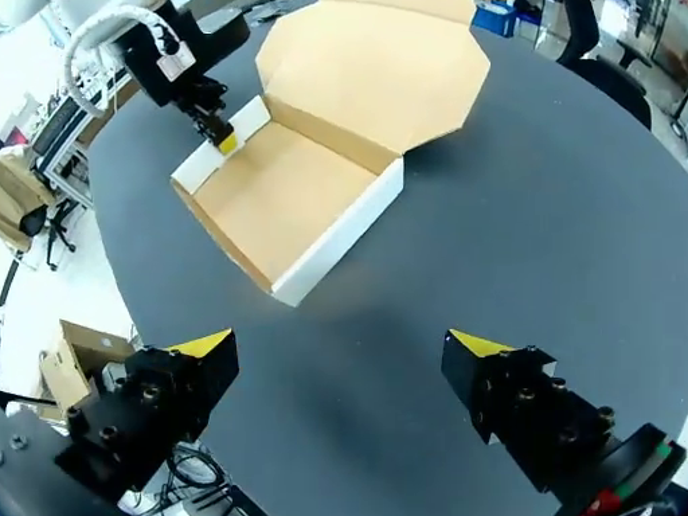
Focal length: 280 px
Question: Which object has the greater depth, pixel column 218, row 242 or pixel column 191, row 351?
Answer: Pixel column 218, row 242

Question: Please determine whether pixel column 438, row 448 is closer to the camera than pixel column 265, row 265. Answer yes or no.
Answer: Yes

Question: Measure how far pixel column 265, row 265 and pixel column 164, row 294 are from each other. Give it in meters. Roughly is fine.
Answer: 0.12 meters

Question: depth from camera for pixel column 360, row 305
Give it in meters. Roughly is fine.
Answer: 0.22 meters

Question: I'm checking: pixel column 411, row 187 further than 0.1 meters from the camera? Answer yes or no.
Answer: Yes

